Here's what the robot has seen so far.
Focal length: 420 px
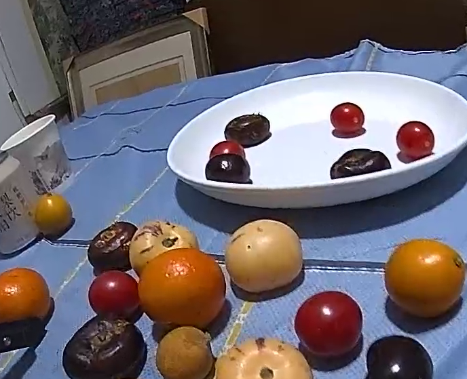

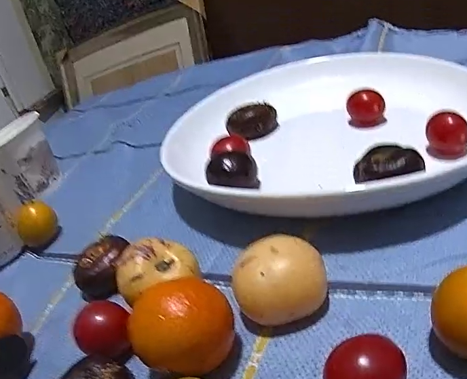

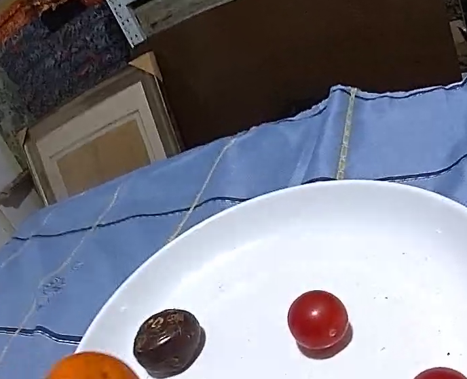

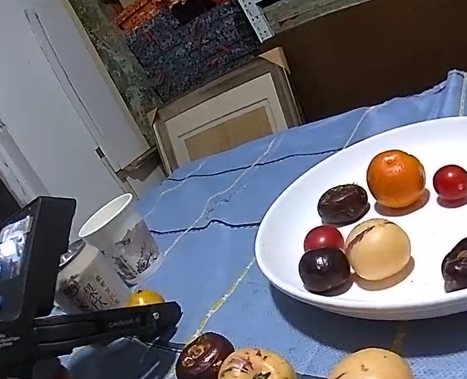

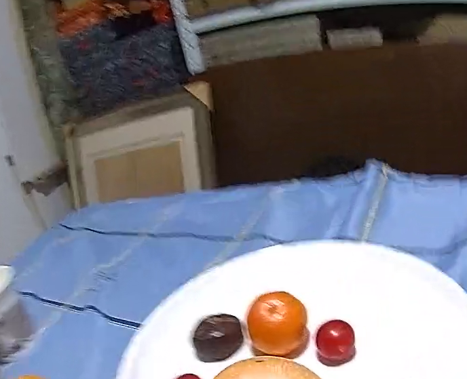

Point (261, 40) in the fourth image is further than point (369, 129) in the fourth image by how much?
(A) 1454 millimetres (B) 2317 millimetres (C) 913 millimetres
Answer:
C
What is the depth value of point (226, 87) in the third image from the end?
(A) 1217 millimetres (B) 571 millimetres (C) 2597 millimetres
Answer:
A
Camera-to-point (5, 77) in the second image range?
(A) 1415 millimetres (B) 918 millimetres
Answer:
A
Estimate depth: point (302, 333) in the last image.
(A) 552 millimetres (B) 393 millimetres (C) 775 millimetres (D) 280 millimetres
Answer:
D
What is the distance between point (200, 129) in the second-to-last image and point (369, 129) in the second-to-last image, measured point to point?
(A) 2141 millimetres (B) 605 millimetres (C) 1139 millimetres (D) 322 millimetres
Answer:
C
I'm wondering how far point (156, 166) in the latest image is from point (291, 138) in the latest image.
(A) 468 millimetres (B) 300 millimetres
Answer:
A
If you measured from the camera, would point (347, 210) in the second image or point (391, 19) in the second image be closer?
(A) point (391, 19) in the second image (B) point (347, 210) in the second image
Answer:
B
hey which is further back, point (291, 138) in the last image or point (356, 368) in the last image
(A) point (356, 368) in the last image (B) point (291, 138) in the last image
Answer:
B
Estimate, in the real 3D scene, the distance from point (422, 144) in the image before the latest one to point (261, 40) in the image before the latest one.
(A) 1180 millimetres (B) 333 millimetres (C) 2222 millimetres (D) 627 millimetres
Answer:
A
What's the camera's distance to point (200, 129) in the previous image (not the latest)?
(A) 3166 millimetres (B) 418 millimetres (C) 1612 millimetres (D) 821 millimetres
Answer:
C
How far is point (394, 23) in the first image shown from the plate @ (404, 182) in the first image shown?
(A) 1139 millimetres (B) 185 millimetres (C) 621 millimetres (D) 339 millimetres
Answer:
A
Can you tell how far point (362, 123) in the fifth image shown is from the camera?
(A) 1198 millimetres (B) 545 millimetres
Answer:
A
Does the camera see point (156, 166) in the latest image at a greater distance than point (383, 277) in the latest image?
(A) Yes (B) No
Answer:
A
